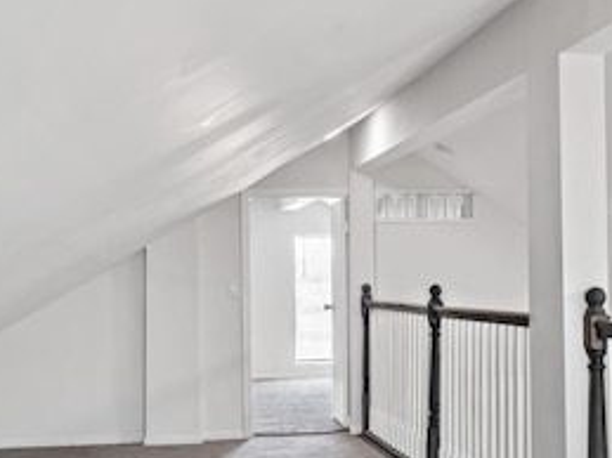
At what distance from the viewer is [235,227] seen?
6970 mm

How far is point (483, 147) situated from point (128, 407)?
2980 millimetres

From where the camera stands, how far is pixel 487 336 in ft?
14.8

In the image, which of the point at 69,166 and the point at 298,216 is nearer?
the point at 69,166

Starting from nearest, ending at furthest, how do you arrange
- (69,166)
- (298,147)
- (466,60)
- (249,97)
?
(69,166)
(249,97)
(466,60)
(298,147)

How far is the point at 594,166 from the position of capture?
3396 millimetres

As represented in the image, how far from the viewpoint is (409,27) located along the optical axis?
3.05 m

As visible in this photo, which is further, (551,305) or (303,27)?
(551,305)

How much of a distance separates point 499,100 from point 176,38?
116 inches

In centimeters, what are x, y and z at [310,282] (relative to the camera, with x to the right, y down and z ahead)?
(7, 62, 1177)

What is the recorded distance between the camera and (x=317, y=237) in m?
11.6

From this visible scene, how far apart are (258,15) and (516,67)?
2401mm

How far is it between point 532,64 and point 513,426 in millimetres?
1471

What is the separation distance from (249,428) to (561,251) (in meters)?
3.97

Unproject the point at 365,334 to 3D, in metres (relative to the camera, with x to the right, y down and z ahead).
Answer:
(0.41, 0.72, 6.93)

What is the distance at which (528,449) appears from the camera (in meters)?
3.95

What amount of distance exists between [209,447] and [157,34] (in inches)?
215

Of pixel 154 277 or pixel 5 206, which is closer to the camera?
pixel 5 206

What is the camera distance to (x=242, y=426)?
22.6ft

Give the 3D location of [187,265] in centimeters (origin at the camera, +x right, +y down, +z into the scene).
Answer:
(-77, 25, 686)

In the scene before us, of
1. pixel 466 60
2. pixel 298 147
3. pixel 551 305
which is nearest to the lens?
pixel 551 305

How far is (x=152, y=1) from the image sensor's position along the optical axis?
1160 mm

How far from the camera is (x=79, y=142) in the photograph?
69.6 inches
